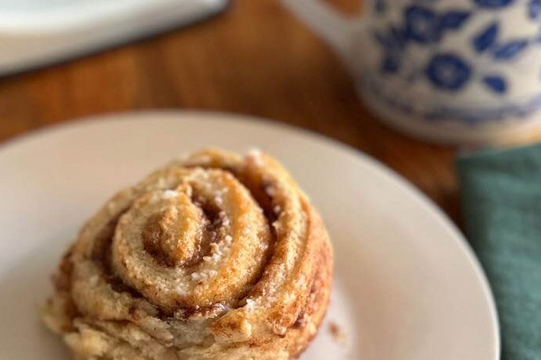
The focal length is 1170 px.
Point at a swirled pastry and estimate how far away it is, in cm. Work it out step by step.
Position in the image: (194, 280)
Edges: (64, 340), (321, 219)
Size in the image = sqrt((321 - 64)**2 + (340 - 219)**2) = 284 px
Real size ~ 8.8 cm
Distance = focal length * real size / size in the image = 1170 * 8.8 / 284 = 36.3 cm
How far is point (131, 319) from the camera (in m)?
0.35
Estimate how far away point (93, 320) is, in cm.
36.3
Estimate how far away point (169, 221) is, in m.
0.36
